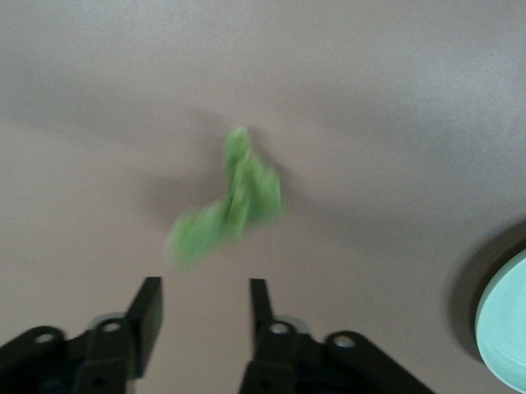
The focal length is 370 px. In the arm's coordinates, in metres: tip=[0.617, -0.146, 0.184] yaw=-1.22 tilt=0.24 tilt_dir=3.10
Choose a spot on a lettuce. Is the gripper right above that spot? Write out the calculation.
Lettuce: at (233, 197)
Going straight down, the gripper lands at: (234, 182)
Gap right in the image ≈ -0.001 m
Gap up in the image ≈ -0.018 m
Image right, in the arm's axes = (cos(yaw), sin(yaw)) = (cos(-1.22), sin(-1.22)) = (0.344, -0.939)
Image up, in the arm's axes = (-sin(yaw), cos(yaw)) = (0.939, 0.344)
Move = gap right × image right + gap up × image up = -0.001 × (0.344, -0.939) + (-0.018) × (0.939, 0.344) = (-0.017, -0.005) m
Target = tip + move = (0.617, -0.146) + (-0.017, -0.005) = (0.600, -0.151) m
Distance to move = √((-0.017)² + (-0.005)²) = 0.018 m
Lined up (within 0.02 m)? 0.018 < 0.02, so yes
